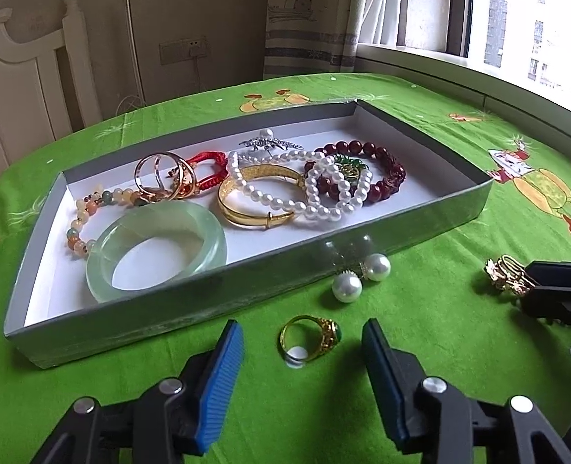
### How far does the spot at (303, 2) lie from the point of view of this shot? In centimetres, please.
~73.2 centimetres

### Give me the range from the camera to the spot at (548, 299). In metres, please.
~0.108 metres

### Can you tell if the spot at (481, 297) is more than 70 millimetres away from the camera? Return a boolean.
true

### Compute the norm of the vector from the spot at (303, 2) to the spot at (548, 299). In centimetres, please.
~96.2 centimetres

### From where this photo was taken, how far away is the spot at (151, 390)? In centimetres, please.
~7.2 centimetres

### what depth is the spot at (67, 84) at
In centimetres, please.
~79.8 centimetres

